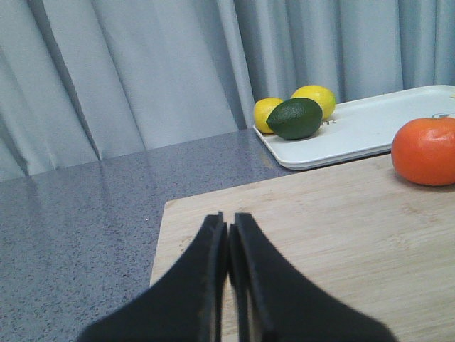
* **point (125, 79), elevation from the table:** 14 cm.
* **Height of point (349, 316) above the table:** 12 cm.
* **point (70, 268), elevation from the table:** 0 cm.
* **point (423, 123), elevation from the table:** 7 cm.
